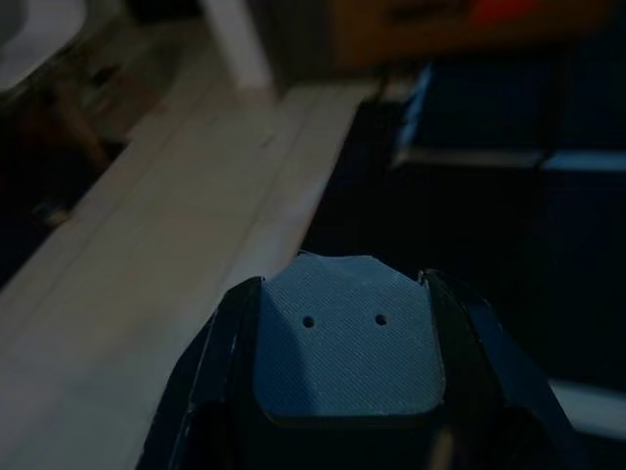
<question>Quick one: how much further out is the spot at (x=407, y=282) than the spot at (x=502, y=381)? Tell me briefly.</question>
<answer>Something like 4.0cm.</answer>
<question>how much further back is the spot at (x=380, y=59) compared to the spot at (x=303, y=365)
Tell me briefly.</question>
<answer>Around 70.3cm deeper.</answer>
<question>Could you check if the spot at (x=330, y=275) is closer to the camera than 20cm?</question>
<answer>yes</answer>
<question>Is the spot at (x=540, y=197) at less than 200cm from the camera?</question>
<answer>yes</answer>
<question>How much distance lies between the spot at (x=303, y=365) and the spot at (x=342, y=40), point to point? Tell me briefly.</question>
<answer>approx 80.0cm</answer>
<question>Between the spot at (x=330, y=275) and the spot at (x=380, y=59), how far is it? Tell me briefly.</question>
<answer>Looks like 78.1cm.</answer>
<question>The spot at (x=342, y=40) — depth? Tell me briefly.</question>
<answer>About 78.0cm from the camera.</answer>
